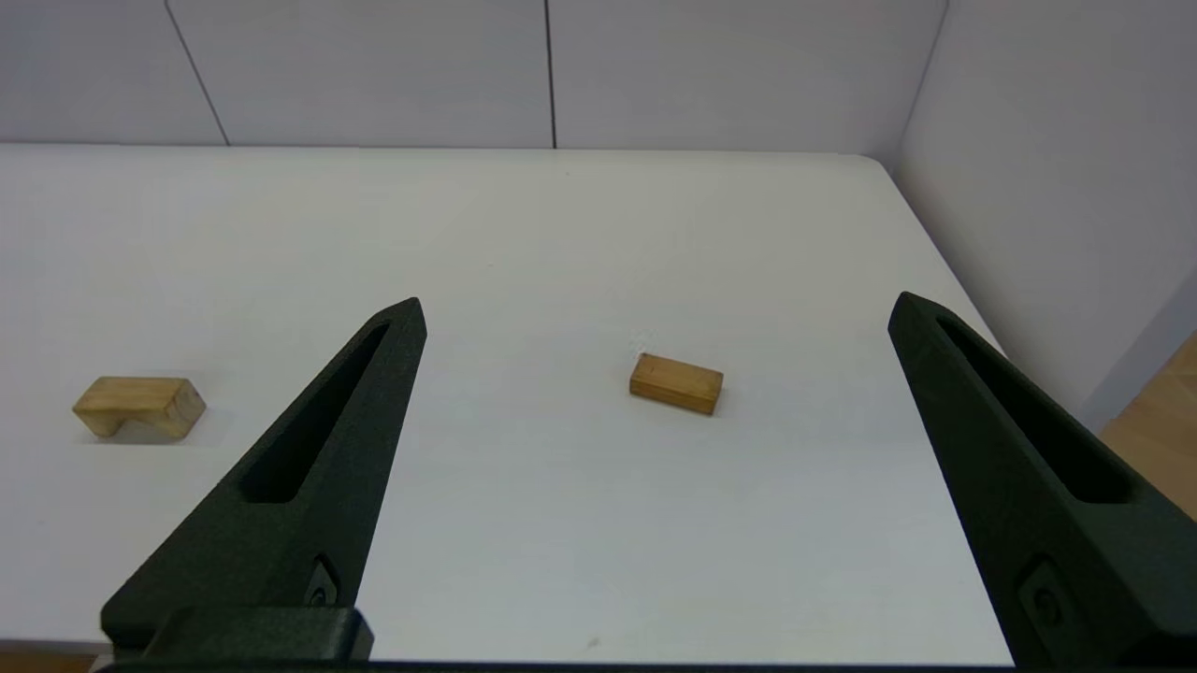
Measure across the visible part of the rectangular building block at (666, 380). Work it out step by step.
Physical size ≈ 5.4 cm
Opposite edges: (633, 372), (718, 394)
Size in the image = √((718 - 633)² + (394 - 372)²) = 88 px
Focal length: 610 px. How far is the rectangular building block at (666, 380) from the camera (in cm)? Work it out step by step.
Distance = focal length · physical size / size in the image = 610 · 5.4 / 88 = 37.4 cm
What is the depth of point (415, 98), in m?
0.633
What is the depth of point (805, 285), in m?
0.475
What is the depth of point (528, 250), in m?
0.516
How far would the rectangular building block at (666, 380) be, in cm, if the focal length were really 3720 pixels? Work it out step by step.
Distance = focal length · physical size / size in the image = 3720 · 5.4 / 88 = 228.3 cm
